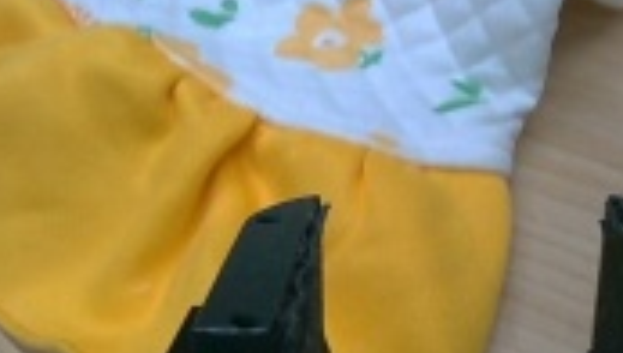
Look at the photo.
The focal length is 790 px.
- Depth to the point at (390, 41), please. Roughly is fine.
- ~21 cm
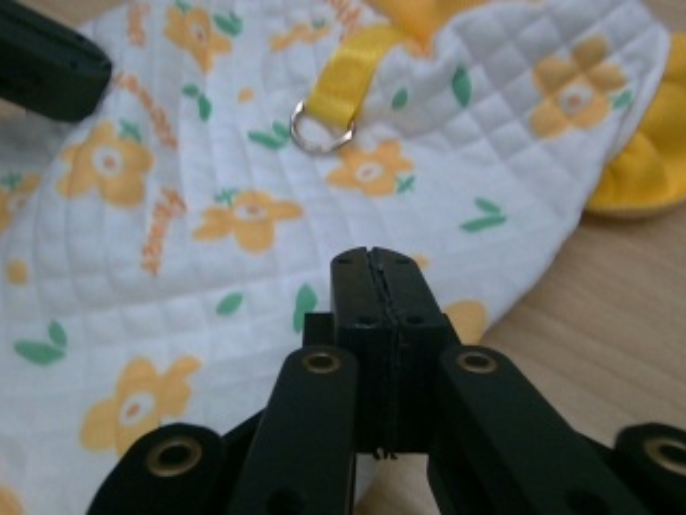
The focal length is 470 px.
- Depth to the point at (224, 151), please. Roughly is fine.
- ~16 cm
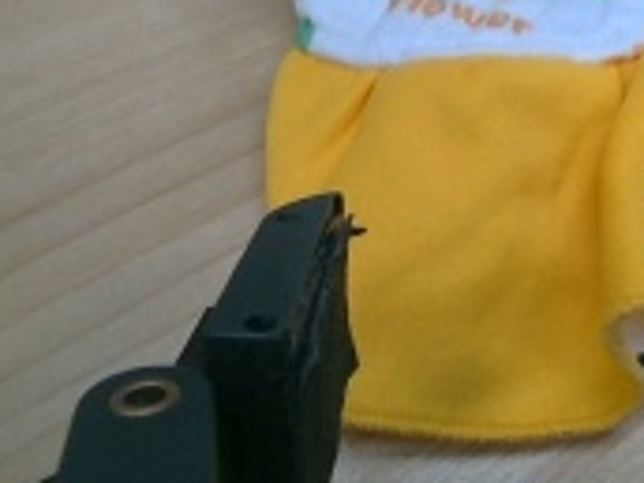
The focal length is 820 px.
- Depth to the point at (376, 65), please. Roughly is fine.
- ~17 cm
